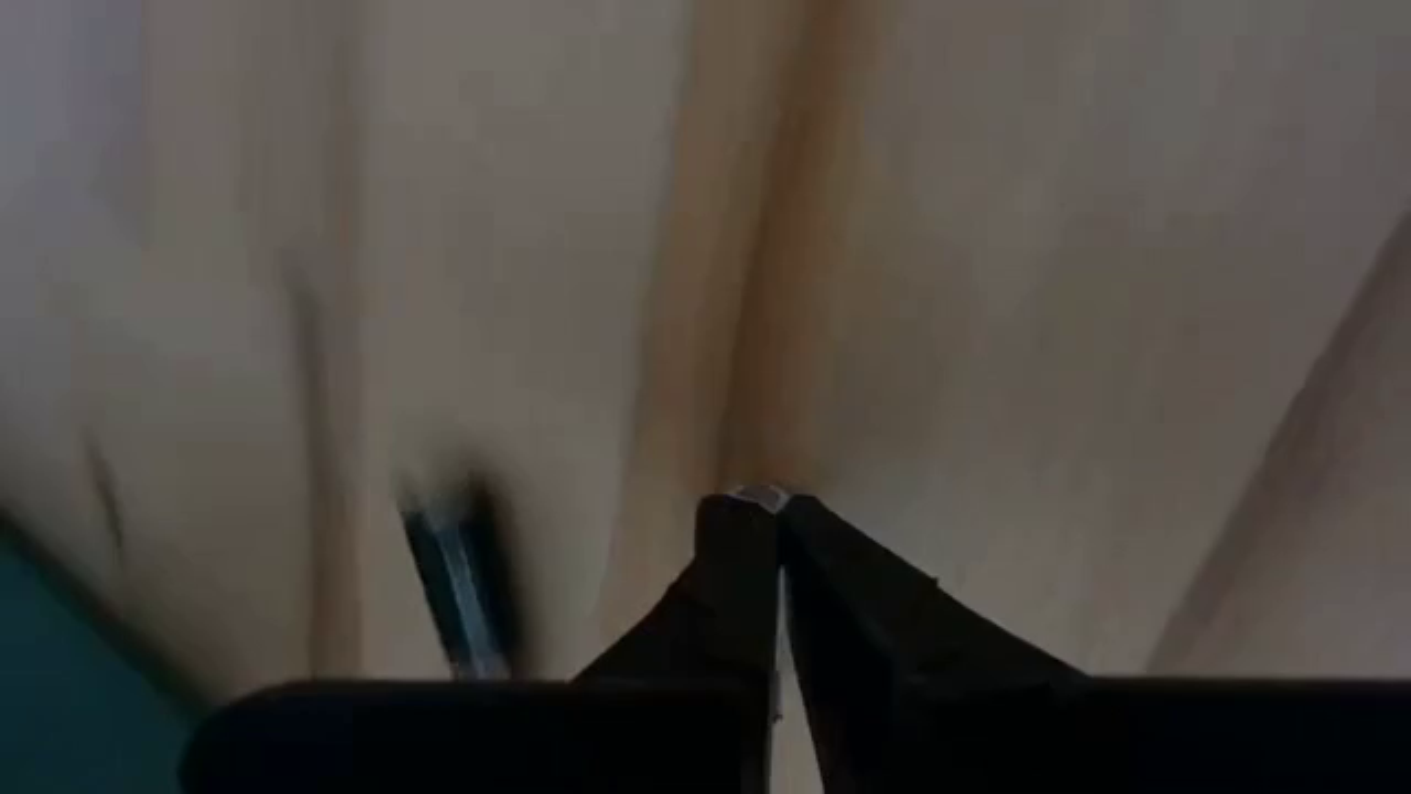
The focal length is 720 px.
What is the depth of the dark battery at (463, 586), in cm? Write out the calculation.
Real size ≈ 1.5 cm
Edge pixels: (427, 597), (512, 572)
Size in pixels = √((512 - 427)² + (597 - 572)²) = 89 px
Depth = focal length · real size / size in pixels = 720 · 1.5 / 89 = 12.1 cm
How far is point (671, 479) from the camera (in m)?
0.113
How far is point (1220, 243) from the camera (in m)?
0.090
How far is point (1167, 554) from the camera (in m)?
0.110
